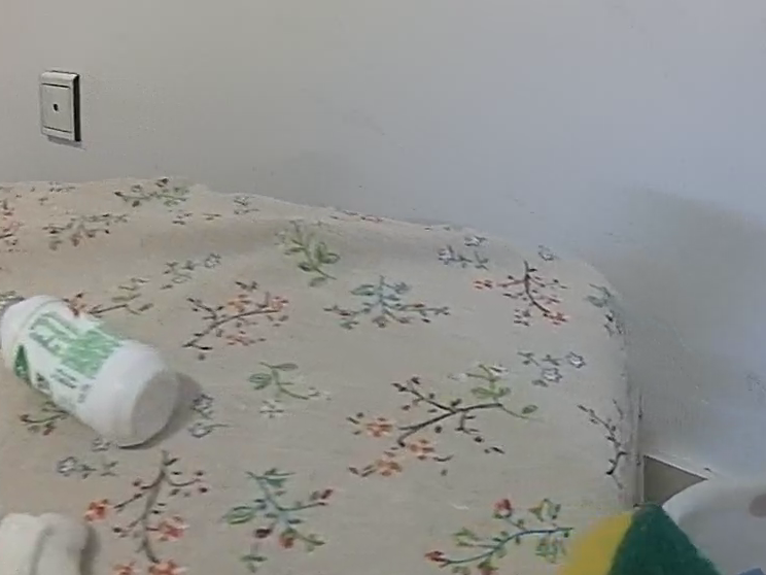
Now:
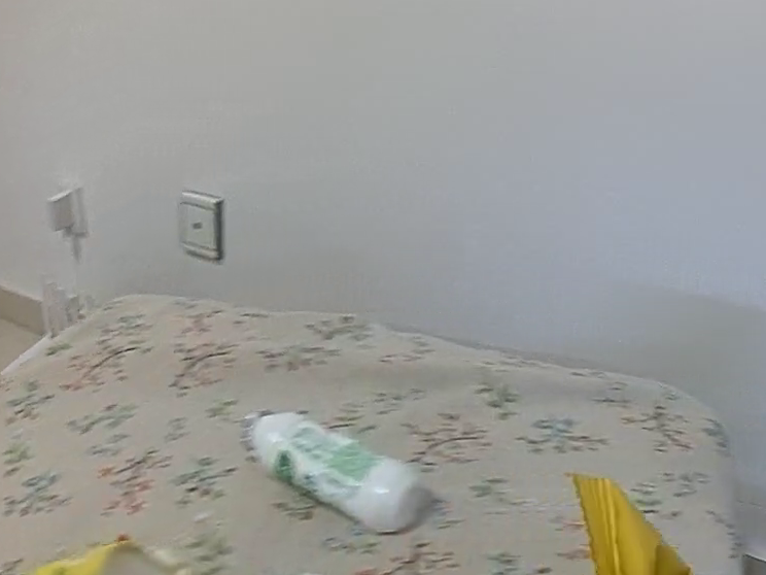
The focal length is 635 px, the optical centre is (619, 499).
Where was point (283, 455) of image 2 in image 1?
[20, 352]
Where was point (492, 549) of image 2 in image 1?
[260, 464]
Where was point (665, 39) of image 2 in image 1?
out of view
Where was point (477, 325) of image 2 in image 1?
[338, 188]
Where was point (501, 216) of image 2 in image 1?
[367, 58]
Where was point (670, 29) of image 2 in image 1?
out of view
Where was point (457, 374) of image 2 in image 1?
[264, 231]
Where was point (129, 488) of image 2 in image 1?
out of view
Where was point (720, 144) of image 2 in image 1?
out of view
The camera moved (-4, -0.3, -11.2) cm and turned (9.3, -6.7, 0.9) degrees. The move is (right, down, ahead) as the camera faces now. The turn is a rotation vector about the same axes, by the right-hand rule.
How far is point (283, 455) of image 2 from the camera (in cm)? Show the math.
Match in image 1: (20, 352)
Lens distortion: too large to triangulate
Depth by eye ~ 31.1 cm
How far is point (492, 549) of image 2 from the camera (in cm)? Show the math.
Match in image 1: (260, 464)
Lens distortion: too large to triangulate
Depth by eye ~ 33.0 cm
